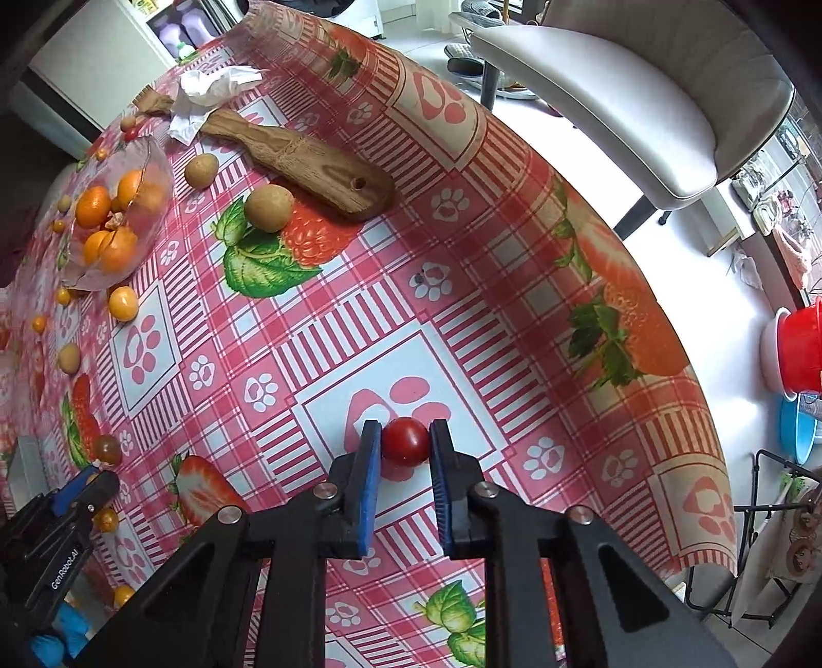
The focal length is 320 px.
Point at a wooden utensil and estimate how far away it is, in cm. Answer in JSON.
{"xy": [355, 186], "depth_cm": 14.6}
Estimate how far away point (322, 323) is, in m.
0.145
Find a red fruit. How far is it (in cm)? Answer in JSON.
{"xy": [315, 240], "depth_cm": 15.2}
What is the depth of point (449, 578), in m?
0.120
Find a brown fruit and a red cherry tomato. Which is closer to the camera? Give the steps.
Brown fruit: at (269, 205), depth ~ 13.5 cm
Red cherry tomato: at (404, 444), depth ~ 10.8 cm
Comparison: 10.8 < 13.5
Closer: red cherry tomato
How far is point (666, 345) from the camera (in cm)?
9.2
